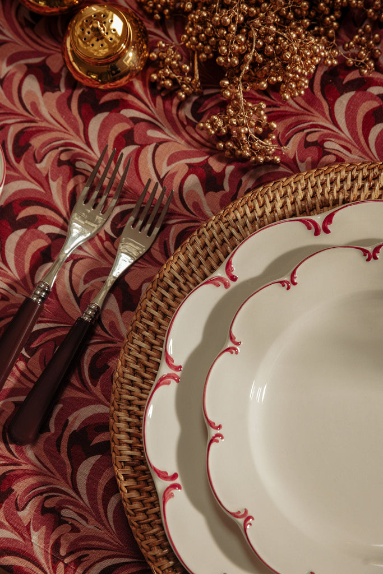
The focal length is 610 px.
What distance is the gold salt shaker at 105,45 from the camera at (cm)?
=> 42.7
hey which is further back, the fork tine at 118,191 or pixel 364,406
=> fork tine at 118,191
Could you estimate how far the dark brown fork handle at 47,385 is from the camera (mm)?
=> 413
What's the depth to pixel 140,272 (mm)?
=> 443
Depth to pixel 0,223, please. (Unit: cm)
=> 45.6
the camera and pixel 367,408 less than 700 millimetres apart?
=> Yes
